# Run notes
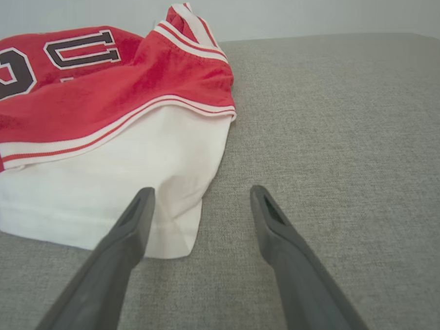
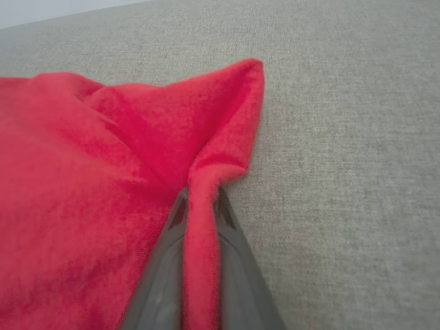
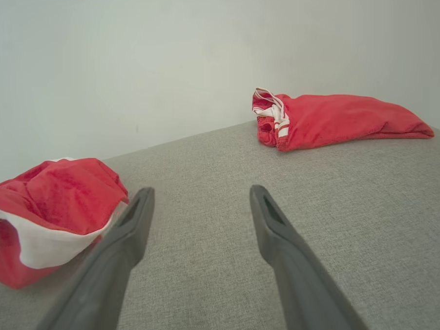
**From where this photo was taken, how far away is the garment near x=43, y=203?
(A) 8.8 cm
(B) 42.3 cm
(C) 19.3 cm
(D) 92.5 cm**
C

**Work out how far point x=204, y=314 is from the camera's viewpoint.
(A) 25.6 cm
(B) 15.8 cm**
B

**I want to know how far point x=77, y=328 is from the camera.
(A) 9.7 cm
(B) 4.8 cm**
B

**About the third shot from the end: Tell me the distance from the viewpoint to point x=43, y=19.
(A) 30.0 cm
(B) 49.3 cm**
B

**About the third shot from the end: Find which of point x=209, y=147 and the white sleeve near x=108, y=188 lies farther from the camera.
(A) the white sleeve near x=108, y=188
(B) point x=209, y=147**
B

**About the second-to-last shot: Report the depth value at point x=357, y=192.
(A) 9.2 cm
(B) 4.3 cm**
A

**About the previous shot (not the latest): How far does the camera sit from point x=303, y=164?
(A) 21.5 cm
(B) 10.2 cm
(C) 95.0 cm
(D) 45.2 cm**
B

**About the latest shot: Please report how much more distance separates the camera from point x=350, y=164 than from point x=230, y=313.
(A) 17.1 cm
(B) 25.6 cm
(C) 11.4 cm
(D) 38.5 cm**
C

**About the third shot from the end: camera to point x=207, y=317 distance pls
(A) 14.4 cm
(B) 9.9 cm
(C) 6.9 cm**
B

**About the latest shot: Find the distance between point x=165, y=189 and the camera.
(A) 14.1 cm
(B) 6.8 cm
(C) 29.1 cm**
C

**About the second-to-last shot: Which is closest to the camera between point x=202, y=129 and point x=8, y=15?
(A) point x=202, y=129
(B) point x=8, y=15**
A

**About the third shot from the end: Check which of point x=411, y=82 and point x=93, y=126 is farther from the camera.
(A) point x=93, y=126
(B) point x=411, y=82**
B

